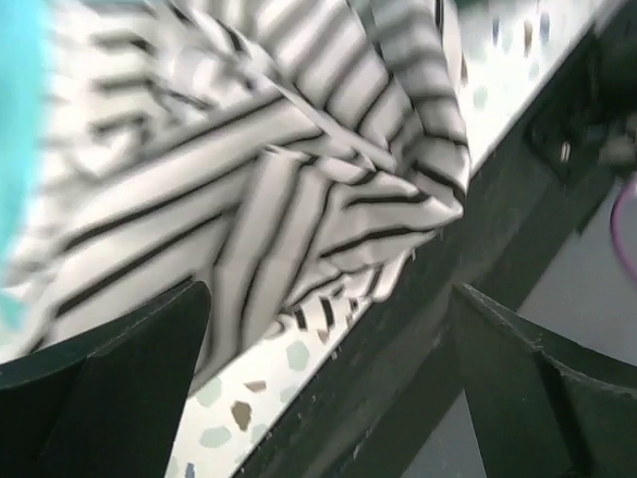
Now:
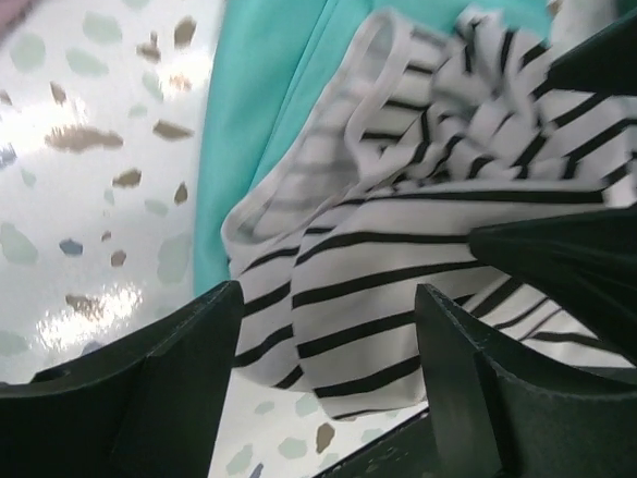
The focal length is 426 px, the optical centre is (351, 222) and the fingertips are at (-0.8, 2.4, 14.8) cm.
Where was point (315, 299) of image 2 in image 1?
[72, 306]
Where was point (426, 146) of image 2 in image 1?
[153, 118]
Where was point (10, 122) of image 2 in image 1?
out of view
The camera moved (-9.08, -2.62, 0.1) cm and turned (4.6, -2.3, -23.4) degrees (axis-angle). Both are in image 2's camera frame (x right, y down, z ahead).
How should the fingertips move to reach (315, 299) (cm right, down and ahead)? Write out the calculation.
Same point in image 1: (72, 306)
Lens distortion: small
Corrected for the turn = (72, 306) rotated by (-4.6, 2.3, 23.4) degrees = (76, 225)
Parallax in x = 76 - 315 = -239 px
Pixels from centre = 76 - 351 = -275 px
Depth = (focal length * move right - pixels from centre * move ahead) / parallax = (426 * (-9.08) - (-275) * 0.1) / (-239) = (-3868.08 - (-27.5)) / (-239) = -3840.58 / (-239) = 16.1 cm
Right of the camera = (x - centre x) * depth / focal length = (315 - 351) * 16.1 / 426 = -1.4 cm
Down from the camera = (y - centre y) * depth / focal length = (299 - 222) * 16.1 / 426 = 2.9 cm
From the fingertips = (right, down, depth) - fingertips = (-1.4, 2.9, 16.1) - (-0.8, 2.4, 14.8) = (-0.6, 0.5, 1.3) cm
Between the fingers? maybe
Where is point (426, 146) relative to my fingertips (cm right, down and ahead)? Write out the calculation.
Same point in image 1: (153, 118)
Lens distortion: small
Corrected for the turn = (153, 118) rotated by (-4.6, 2.3, 23.4) degrees = (225, 90)
Parallax in x = 225 - 426 = -201 px
Pixels from centre = 225 - 351 = -126 px
Depth = (focal length * move right - pixels from centre * move ahead) / parallax = (426 * (-9.08) - (-126) * 0.1) / (-201) = (-3868.08 - (-12.6)) / (-201) = -3855.48 / (-201) = 19.2 cm
Right of the camera = (x - centre x) * depth / focal length = (426 - 351) * 19.2 / 426 = 3.4 cm
Down from the camera = (y - centre y) * depth / focal length = (146 - 222) * 19.2 / 426 = -3.4 cm
From the fingertips = (right, down, depth) - fingertips = (3.4, -3.4, 19.2) - (-0.8, 2.4, 14.8) = (4.2, -5.8, 4.4) cm
Between the fingers? no
